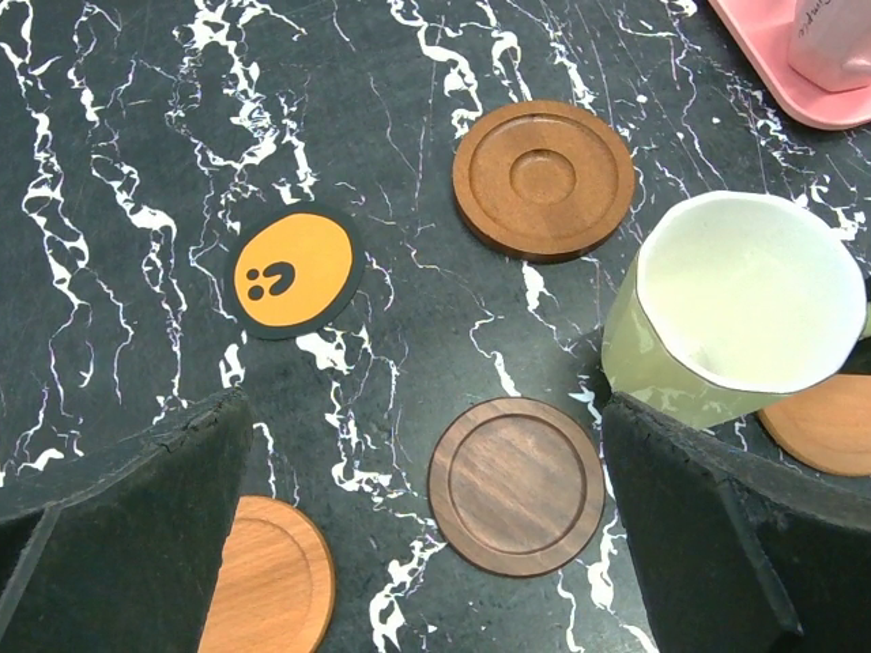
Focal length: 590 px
If we only count the gripper's forward direction, how far is the brown rimmed coaster at (515,468) from the fingertips? Tell me briefly.
Around 5.7 centimeters to go.
Which one's closer to my fingers, the light orange coaster at (847,425) or the orange face-print coaster at (298,261)? Tell me briefly.
The orange face-print coaster, it's closer.
In this picture, the brown rimmed coaster at (515,468) is left of the gripper or right? Tell me briefly.
I'd say right.
